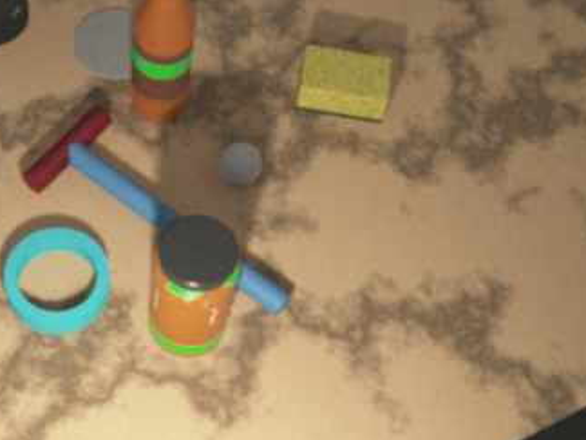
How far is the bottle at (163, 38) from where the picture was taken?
1.042 m
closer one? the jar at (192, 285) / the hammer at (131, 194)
the jar
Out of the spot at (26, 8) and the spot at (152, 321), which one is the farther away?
the spot at (26, 8)
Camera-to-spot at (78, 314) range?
1.021 m
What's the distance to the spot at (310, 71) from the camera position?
1.174 m
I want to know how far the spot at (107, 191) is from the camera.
1.099 m
